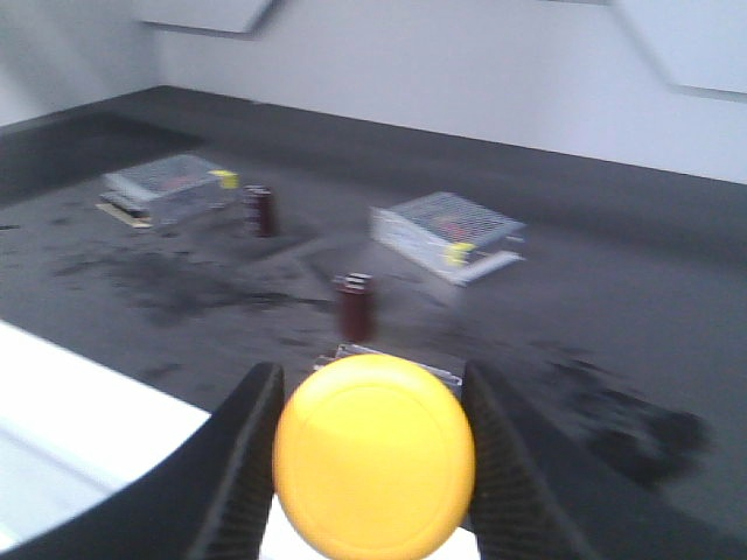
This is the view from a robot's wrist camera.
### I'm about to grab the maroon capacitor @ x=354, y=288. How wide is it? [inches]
I'd estimate 1.1 in.

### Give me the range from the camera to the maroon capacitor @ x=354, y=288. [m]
Its depth is about 0.463 m.

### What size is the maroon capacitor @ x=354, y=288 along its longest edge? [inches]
2.2 in end to end.

